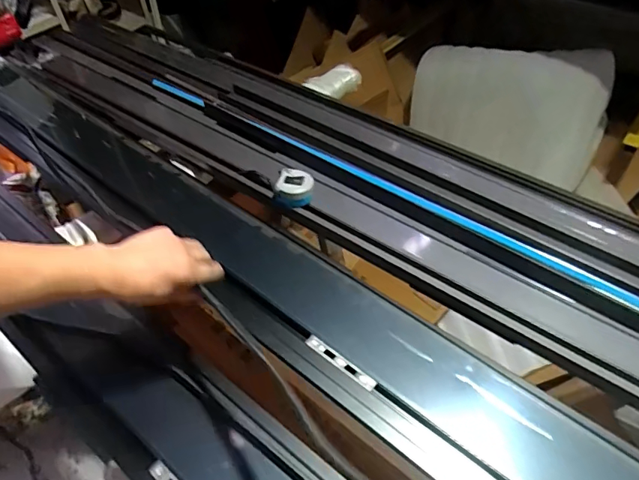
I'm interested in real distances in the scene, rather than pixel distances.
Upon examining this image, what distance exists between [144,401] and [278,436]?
194 mm

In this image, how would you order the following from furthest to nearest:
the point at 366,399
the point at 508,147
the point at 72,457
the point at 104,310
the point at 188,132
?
the point at 508,147, the point at 72,457, the point at 188,132, the point at 104,310, the point at 366,399

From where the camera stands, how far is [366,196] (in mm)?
897

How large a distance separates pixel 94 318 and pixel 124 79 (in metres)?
0.679

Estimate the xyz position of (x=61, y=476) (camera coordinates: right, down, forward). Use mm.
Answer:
(-762, 700, 1437)

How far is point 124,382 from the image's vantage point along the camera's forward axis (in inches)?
26.74

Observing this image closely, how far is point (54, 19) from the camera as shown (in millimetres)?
1437

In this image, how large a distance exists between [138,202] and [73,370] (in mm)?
350

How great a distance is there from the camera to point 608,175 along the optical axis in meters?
1.512

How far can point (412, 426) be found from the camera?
0.603m

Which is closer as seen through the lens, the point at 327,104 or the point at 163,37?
the point at 327,104

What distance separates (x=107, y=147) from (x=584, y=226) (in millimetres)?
933

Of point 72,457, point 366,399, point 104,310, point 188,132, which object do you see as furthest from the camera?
point 72,457

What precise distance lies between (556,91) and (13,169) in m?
1.779

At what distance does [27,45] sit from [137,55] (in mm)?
428

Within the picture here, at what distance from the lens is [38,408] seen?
1.576m

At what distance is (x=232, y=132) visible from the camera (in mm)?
1049

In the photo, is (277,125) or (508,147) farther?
(508,147)

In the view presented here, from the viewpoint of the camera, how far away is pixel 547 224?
2.868 ft

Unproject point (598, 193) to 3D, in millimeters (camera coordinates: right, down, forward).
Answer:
(881, -146, 1532)

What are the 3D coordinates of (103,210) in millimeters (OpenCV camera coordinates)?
(-404, -55, 907)

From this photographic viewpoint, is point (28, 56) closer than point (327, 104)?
No

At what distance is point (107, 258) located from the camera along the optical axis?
532 mm
